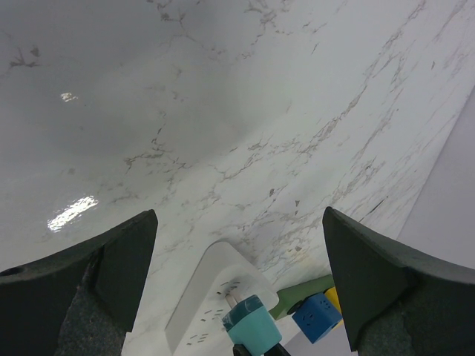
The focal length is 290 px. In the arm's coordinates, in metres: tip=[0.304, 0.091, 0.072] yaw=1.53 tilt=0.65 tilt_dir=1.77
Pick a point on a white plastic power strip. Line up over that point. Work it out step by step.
White plastic power strip: at (223, 271)
Where the gripper would land: (179, 153)
Gap right in the picture ≈ 0.011 m
Gap up in the picture ≈ -0.124 m
Picture right, in the arm's axes = (cos(yaw), sin(yaw)) = (cos(1.53), sin(1.53)) = (0.041, 0.999)
Picture up, in the arm's axes = (-sin(yaw), cos(yaw)) = (-0.999, 0.041)
Move = gap right * picture right + gap up * picture up = 0.011 * (0.041, 0.999) + (-0.124) * (-0.999, 0.041) = (0.124, 0.006) m
Goal = tip + move = (0.304, 0.091) + (0.124, 0.006) = (0.428, 0.097) m
Length of the move = sqrt(0.124^2 + 0.006^2) = 0.124 m
Lined up to begin with (within 0.02 m)? 0.124 >= 0.02, so no
